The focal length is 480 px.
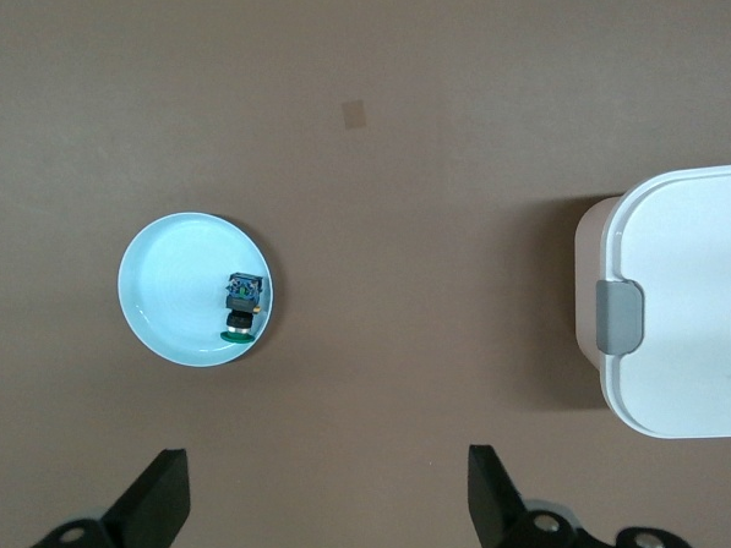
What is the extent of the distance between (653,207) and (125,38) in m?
0.576

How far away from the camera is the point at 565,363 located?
572 mm

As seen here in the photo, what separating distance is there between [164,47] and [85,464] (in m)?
0.539

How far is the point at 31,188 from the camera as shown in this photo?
569mm

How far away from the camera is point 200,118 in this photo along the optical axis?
0.547 meters

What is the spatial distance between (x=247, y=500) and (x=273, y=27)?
58.5cm

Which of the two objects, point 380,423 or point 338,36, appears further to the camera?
point 380,423

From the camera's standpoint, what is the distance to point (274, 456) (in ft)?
1.990

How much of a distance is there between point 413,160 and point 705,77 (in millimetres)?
329

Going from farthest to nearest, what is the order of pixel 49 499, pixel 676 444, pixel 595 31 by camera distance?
1. pixel 49 499
2. pixel 676 444
3. pixel 595 31

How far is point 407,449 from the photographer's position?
1.959 feet

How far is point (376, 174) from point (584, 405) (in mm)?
377

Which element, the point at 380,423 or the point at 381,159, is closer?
the point at 381,159

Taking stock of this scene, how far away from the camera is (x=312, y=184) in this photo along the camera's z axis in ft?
1.813

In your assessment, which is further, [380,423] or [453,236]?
[380,423]

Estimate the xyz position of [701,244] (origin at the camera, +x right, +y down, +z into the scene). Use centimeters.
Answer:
(28.6, -2.6, 40.4)

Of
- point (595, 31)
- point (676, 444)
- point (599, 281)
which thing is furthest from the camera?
point (676, 444)

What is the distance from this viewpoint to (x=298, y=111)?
1.775 ft

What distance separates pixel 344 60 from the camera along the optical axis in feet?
1.741

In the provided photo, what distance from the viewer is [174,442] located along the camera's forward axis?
610 mm

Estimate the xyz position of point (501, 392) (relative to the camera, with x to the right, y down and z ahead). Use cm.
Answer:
(16.6, 14.5, 58.0)

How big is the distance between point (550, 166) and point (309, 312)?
0.327m

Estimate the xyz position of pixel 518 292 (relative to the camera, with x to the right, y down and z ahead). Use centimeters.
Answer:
(18.1, 2.2, 56.1)
